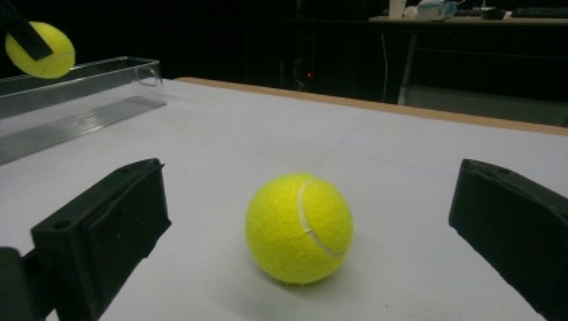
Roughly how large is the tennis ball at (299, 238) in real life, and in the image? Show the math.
True span ≈ 6.2 cm
Opposite edges: (299, 173), (299, 282)
Span in pixels = 282 − 173 = 109 px
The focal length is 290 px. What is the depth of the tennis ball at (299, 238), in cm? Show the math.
Depth = focal length × true span ÷ span in pixels = 290 × 6.2 ÷ 109 = 16.5 cm
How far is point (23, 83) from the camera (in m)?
0.395
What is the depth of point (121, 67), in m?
0.500
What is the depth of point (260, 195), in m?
0.171
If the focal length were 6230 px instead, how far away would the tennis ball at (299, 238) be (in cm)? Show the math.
Depth = focal length × true span ÷ span in pixels = 6230 × 6.2 ÷ 109 = 354.4 cm
